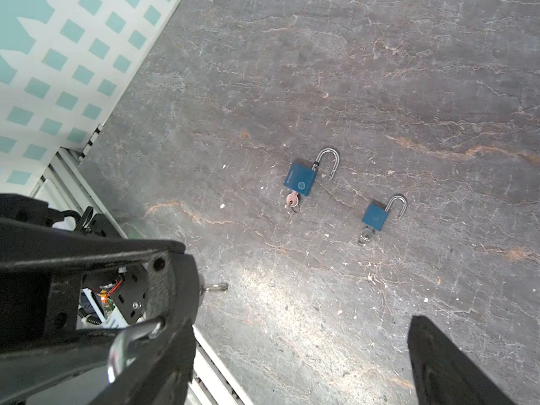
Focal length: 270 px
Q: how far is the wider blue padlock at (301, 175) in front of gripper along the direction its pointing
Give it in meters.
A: 0.279 m
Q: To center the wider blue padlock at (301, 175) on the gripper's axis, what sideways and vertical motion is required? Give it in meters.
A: right by 0.003 m; down by 0.075 m
